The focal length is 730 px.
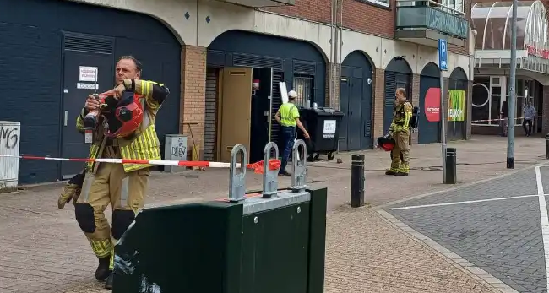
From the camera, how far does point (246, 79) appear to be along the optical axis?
16004 millimetres

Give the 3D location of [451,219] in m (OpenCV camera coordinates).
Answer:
(2.28, 0.95, 9.35)

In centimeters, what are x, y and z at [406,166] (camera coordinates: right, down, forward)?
(271, 42, 1491)

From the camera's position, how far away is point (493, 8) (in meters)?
32.6

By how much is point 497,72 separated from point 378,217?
90.3ft

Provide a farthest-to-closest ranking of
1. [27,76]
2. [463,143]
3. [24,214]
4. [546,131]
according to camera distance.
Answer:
1. [546,131]
2. [463,143]
3. [27,76]
4. [24,214]

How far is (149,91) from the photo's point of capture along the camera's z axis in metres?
5.38

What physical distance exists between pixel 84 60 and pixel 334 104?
896 cm

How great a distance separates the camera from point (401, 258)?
23.2ft

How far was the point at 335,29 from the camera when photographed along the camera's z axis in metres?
20.3

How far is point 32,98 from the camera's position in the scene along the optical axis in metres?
12.1

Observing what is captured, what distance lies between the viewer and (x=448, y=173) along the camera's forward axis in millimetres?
13470

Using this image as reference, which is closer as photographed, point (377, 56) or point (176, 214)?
point (176, 214)

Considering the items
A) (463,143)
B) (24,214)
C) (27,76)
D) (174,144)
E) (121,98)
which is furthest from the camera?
(463,143)

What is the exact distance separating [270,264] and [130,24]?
1137 cm

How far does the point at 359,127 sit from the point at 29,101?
38.7 ft

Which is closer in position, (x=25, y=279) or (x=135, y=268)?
(x=135, y=268)

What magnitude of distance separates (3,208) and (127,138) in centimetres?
488

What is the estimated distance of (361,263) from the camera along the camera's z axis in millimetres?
6870

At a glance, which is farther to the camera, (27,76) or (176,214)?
(27,76)

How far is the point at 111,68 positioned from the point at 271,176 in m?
10.8

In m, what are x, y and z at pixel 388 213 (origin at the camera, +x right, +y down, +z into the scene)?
(1.56, 0.91, 9.92)

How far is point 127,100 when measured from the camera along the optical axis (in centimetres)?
548
